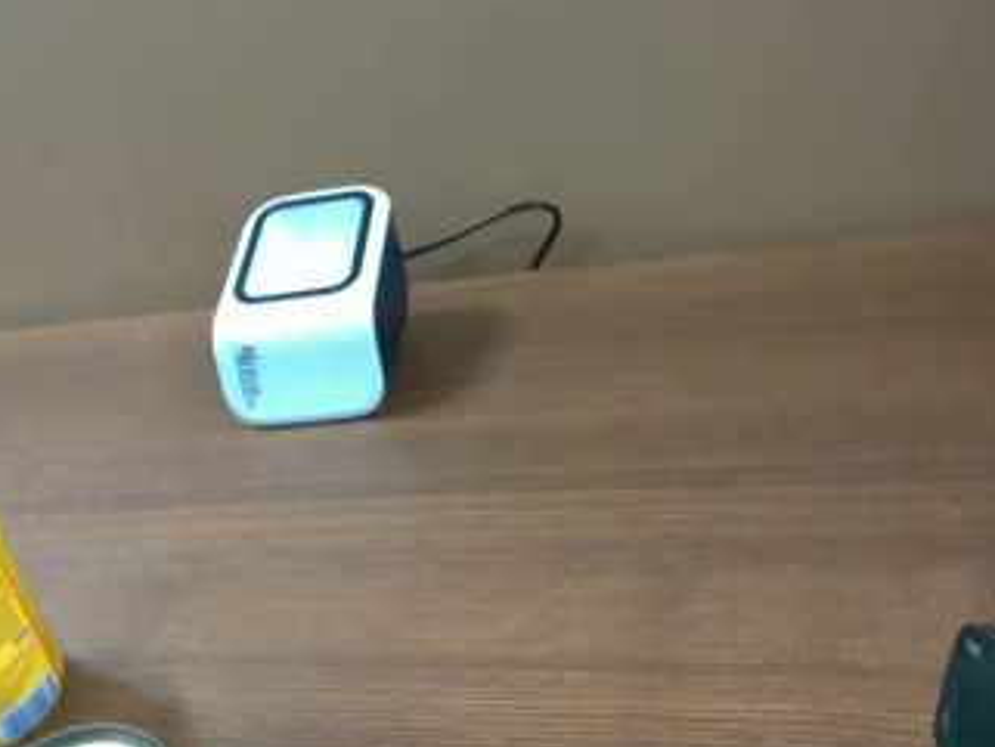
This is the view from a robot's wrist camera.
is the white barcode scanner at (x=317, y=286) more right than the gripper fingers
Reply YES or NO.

NO

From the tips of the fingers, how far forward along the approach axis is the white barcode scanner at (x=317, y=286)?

40.9 cm

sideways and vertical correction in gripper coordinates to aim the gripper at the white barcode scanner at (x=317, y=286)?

left by 7.5 cm and down by 14.1 cm

